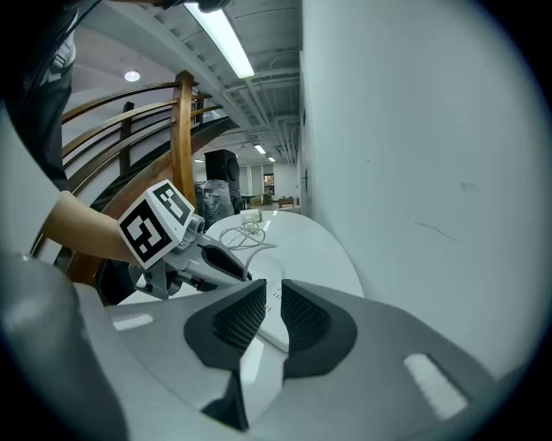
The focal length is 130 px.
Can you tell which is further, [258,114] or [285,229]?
[258,114]

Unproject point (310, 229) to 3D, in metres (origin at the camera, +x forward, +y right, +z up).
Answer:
(0.555, 0.156, -0.057)

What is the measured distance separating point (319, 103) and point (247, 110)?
2286mm

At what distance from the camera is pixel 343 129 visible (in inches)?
12.42

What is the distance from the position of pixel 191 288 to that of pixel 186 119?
1.526 metres

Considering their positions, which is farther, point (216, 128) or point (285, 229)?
point (216, 128)

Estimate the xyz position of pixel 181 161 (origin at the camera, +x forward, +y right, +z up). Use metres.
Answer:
(1.025, -0.880, 0.522)

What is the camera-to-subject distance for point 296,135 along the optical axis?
2832 millimetres

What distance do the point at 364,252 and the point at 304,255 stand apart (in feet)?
0.545

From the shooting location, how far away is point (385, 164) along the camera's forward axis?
0.169 m

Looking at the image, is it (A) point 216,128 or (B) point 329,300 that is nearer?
(B) point 329,300

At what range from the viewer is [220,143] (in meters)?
3.212

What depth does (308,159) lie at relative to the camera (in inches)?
51.25

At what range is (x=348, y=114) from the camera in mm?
262

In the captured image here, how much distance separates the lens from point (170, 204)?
13.0cm

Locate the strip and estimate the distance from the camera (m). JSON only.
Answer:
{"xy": [273, 336], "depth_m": 0.135}

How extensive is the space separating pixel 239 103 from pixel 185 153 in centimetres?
162.4

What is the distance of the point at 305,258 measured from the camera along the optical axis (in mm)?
350
